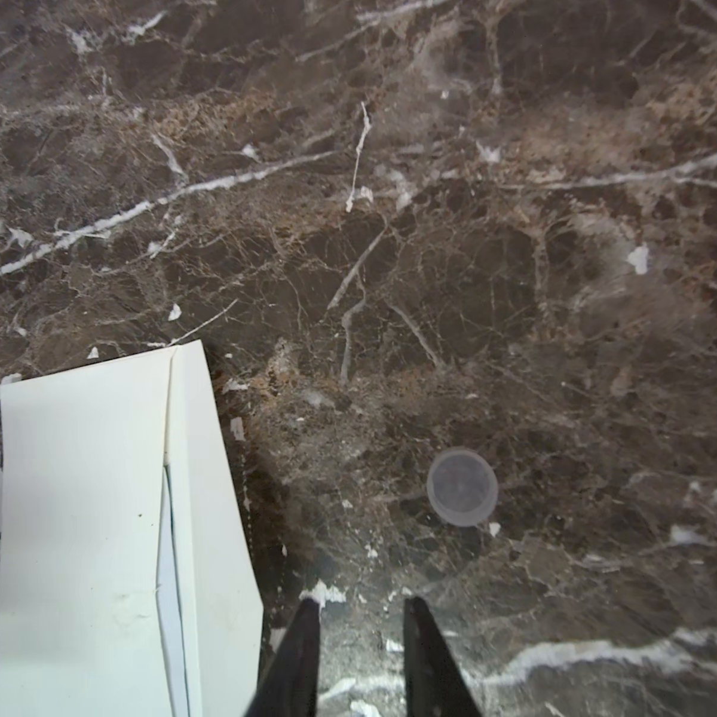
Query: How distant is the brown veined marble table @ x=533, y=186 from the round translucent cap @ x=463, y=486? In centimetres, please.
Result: Approx. 12.7 cm
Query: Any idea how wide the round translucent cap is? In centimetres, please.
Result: Approx. 2.9 cm
